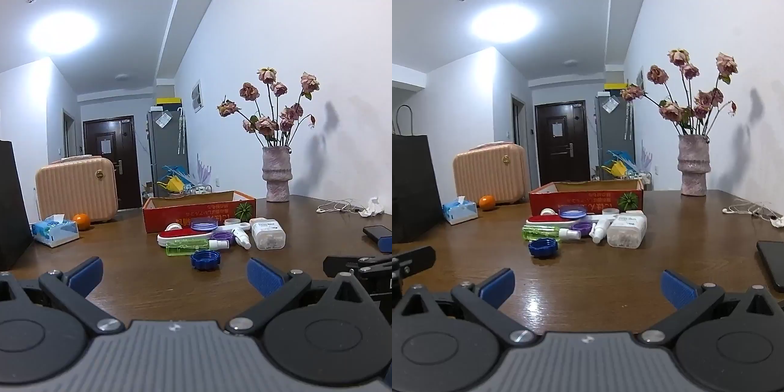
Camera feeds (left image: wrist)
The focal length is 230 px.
Which lies at a shorter distance from the camera: the red cardboard box at (197,209) or the purple cap at (223,236)?
1) the red cardboard box 2) the purple cap
2
how far away is the dark blue cap at (205,259) from the camera in this shot
1) 18.9 cm 2) 9.0 cm 3) 40.0 cm 4) 4.2 cm
3
How far is the green spray bottle at (187,246) from me, looking through this camera?
1) 165.6 cm 2) 45.6 cm 3) 107.8 cm 4) 70.1 cm
2
depth from camera for the small white bottle at (241,238)
1) 23.3 cm 2) 46.8 cm
2
Would the dark blue cap at (205,259) go between two walls 2 cm apart?
1) No 2) Yes
1
